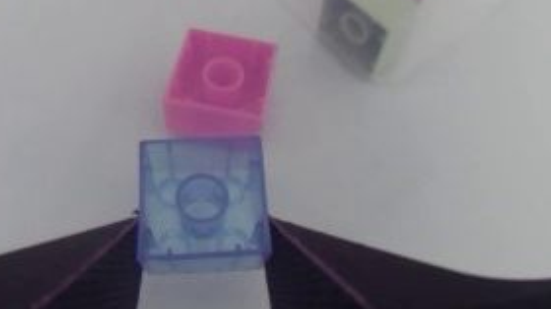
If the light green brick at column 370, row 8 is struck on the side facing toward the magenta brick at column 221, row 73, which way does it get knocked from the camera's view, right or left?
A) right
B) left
A

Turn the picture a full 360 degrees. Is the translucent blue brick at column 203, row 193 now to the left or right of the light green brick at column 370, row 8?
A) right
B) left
B

